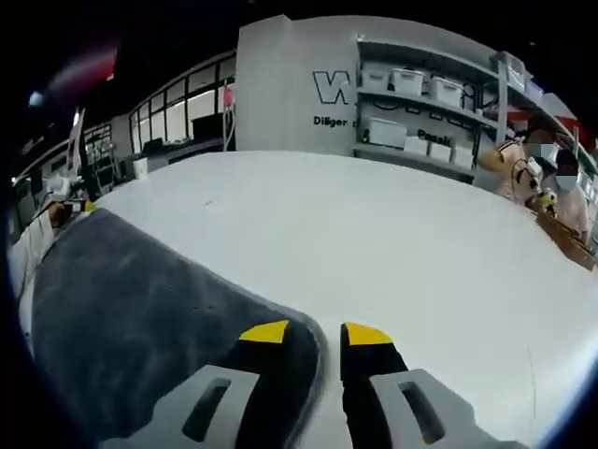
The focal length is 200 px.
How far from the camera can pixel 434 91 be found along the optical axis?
116.0cm

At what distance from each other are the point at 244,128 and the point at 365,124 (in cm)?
171.5

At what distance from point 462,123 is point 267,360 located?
9.013ft

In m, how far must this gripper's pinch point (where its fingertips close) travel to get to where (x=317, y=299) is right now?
0.031

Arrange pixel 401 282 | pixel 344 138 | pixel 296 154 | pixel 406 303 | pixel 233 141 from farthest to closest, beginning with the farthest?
pixel 233 141 → pixel 344 138 → pixel 296 154 → pixel 401 282 → pixel 406 303

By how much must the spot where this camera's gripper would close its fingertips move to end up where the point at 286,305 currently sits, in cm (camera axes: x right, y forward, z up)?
(-3.0, 2.4, -0.2)

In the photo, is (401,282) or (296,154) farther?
(296,154)

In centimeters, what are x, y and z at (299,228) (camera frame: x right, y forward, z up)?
(-1.3, 25.8, 0.7)

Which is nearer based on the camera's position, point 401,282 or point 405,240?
point 401,282

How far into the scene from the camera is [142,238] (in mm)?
219

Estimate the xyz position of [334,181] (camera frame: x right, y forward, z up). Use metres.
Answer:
(0.059, 0.447, 0.123)

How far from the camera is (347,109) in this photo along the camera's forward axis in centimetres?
203.3

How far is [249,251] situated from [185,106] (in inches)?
198.19

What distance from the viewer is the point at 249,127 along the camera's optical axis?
2485 mm

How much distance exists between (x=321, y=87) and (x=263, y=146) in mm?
1176

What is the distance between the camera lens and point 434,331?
12.3 centimetres

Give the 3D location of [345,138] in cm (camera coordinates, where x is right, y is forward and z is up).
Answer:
(44.4, 223.0, 117.6)

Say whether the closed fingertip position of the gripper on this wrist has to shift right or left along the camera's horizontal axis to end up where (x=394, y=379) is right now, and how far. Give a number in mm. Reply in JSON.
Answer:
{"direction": "right", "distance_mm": 20}

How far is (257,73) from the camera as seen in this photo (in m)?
2.009

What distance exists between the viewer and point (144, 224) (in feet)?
0.851

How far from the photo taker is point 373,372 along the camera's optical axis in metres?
0.061

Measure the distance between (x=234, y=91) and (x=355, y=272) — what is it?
313.2 cm

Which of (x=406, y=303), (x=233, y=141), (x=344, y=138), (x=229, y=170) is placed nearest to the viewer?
(x=406, y=303)

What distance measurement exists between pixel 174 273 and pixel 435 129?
260.7 centimetres

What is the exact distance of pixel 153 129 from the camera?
382.7cm

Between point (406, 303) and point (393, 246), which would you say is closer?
point (406, 303)

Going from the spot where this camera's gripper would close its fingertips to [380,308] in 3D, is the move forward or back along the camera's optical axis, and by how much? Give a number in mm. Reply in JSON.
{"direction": "forward", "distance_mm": 22}
